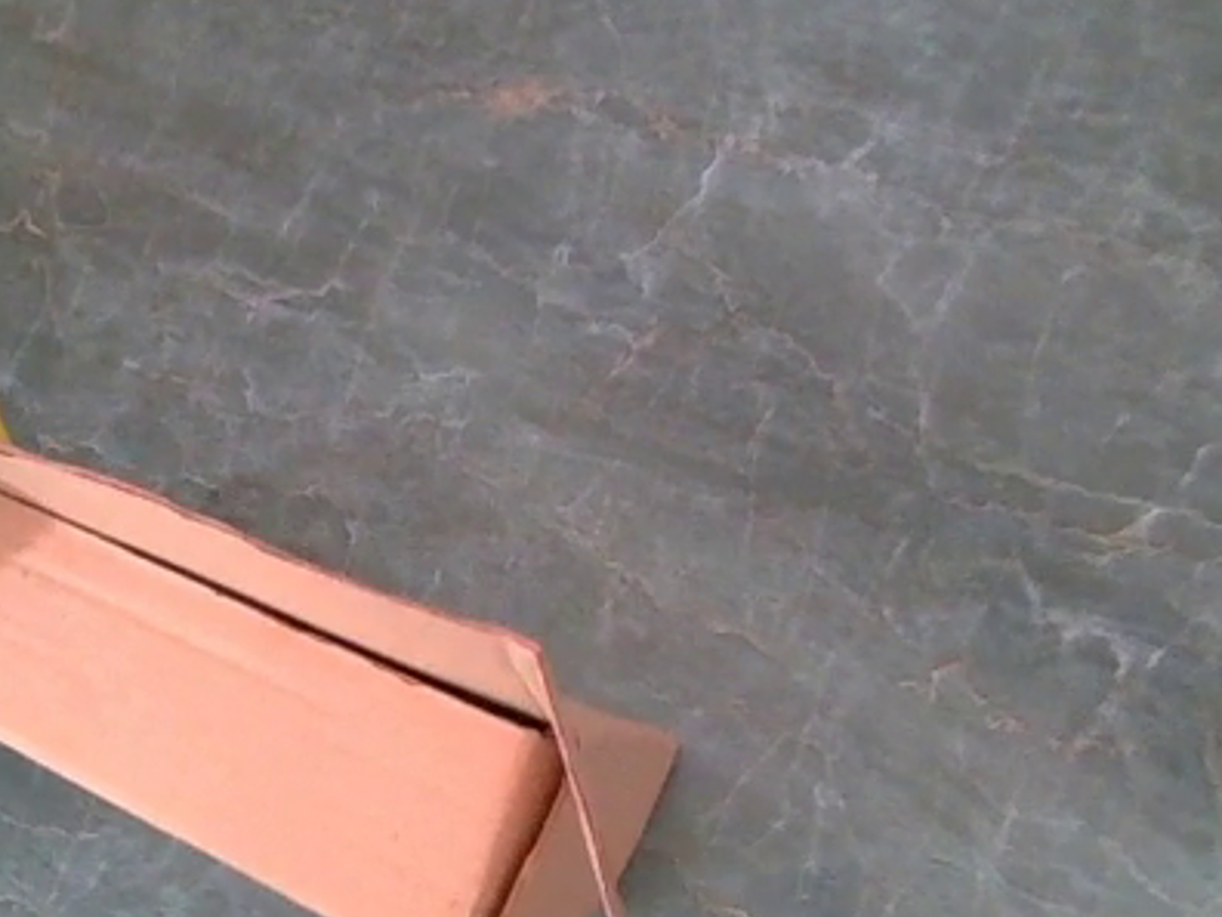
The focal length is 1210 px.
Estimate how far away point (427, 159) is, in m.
0.337
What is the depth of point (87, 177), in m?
0.361
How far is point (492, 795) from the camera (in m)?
0.175
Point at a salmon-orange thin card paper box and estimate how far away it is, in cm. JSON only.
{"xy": [381, 754], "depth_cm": 18.0}
